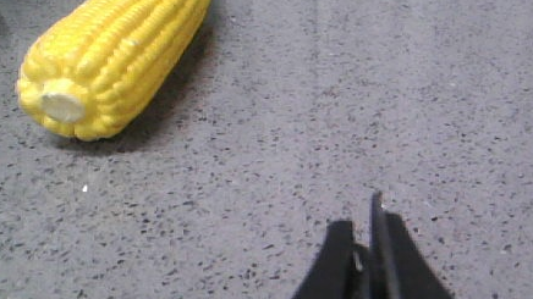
Tell the distance of the fingers tips to the corn. Answer in centimetres.
Answer: 17.0 centimeters
